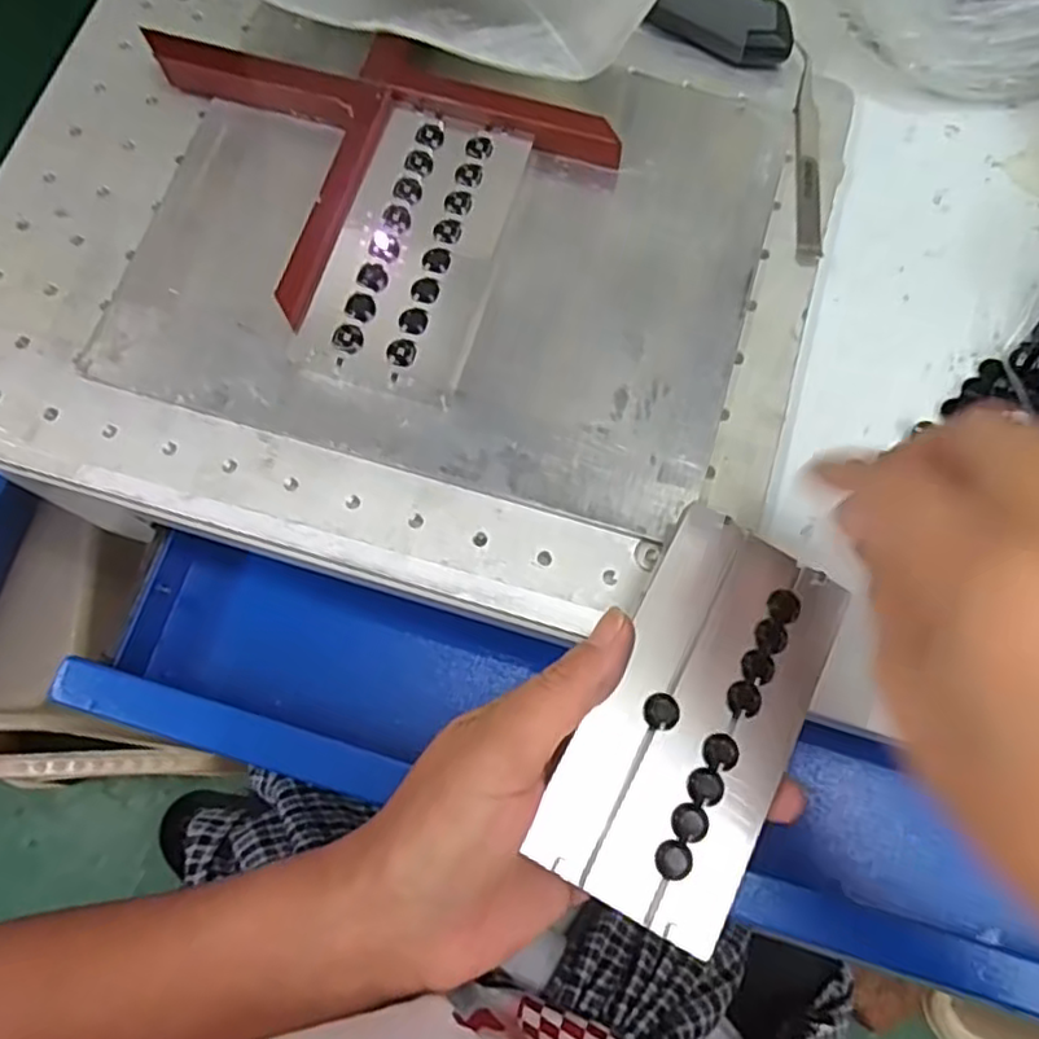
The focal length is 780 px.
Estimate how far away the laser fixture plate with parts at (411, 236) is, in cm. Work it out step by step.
Edges: (457, 121), (368, 386)
Real span across the view ≈ 11.3 cm
Apparent span = √((457 - 368)² + (386 - 121)²) = 280 px
Depth = focal length × real span / apparent span = 780 × 11.3 / 280 = 31.5 cm
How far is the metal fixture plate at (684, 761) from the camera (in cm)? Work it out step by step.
Edges: (786, 553), (609, 906)
Real span across the view ≈ 12.2 cm
Apparent span = √((786 - 609)² + (906 - 553)²) = 395 px
Depth = focal length × real span / apparent span = 780 × 12.2 / 395 = 24.1 cm
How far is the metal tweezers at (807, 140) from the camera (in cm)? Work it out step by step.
Edges: (805, 49), (808, 266)
Real span across the view ≈ 9.4 cm
Apparent span = √((808 - 805)² + (266 - 49)²) = 217 px
Depth = focal length × real span / apparent span = 780 × 9.4 / 217 = 33.8 cm
